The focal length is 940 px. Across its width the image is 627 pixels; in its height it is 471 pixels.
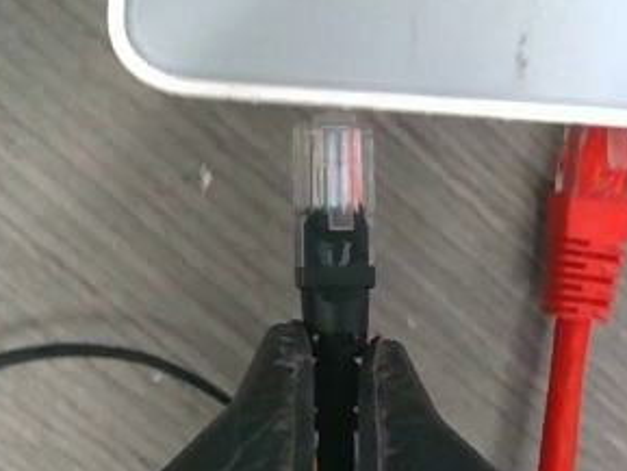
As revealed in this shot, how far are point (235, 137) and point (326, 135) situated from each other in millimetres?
35

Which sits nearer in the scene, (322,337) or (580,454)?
(322,337)

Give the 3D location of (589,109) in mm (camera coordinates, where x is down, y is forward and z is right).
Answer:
(-19, 144, 43)

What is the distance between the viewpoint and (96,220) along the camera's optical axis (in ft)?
0.524

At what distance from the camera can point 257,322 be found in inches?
6.51

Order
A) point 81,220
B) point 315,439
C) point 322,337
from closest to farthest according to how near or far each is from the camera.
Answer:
1. point 315,439
2. point 322,337
3. point 81,220

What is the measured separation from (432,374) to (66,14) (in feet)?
0.291

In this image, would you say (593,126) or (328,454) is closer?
(328,454)

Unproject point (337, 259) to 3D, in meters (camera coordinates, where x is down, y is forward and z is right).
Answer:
(0.003, 0.136, 0.004)

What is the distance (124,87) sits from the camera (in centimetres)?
15.8

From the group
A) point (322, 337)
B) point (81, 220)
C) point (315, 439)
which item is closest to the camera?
point (315, 439)

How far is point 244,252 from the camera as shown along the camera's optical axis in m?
0.164

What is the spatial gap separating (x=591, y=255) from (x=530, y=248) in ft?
0.044

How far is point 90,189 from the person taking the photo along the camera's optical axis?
15.9 cm

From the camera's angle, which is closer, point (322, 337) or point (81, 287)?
point (322, 337)

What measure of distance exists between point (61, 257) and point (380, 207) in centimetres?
5.5

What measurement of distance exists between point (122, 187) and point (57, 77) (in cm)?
2.1

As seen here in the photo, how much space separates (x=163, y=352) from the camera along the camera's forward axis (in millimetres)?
164

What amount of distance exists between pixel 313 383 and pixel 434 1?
0.060 metres

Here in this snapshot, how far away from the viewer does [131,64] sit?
0.451 feet

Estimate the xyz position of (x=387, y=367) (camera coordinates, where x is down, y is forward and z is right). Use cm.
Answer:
(1.8, 12.4, 1.0)

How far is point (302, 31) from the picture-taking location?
0.452ft

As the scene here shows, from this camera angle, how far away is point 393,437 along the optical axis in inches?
3.86
